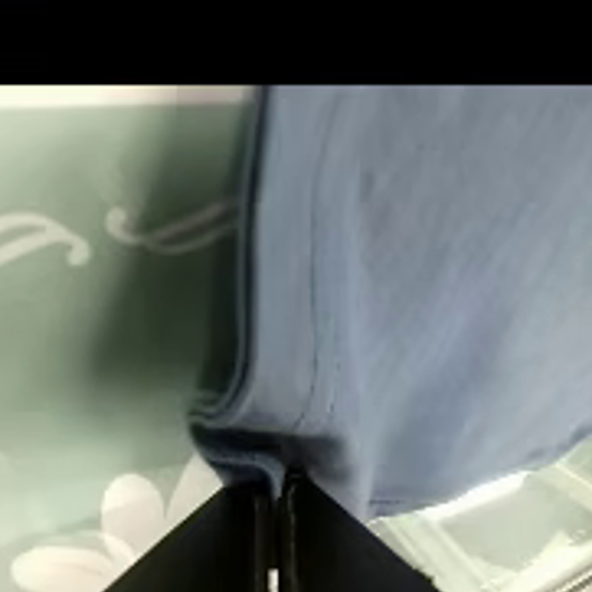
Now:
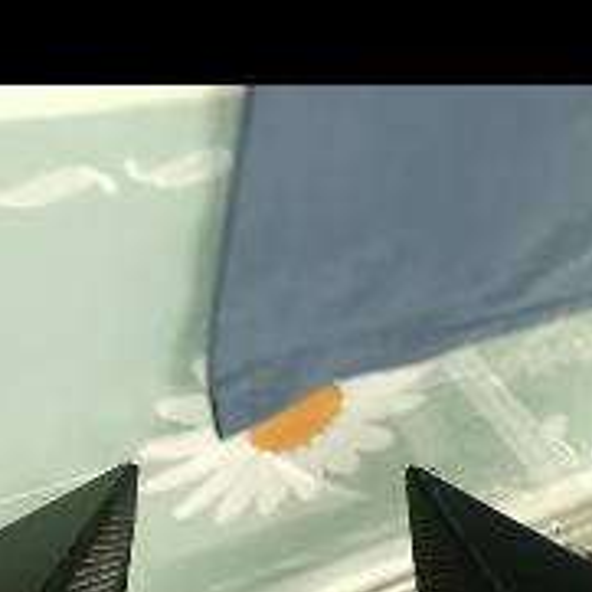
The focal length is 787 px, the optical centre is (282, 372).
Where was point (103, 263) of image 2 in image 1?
out of view
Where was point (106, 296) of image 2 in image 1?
out of view
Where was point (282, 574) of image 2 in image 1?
out of view
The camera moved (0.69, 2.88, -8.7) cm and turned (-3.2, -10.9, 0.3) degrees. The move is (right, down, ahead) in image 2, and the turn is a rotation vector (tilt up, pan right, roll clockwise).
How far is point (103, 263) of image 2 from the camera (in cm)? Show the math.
In image 1: out of view, so can't triangulate
Depth ≈ 20.9 cm
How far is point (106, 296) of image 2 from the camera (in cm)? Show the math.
In image 1: out of view, so can't triangulate
Depth ≈ 21.7 cm
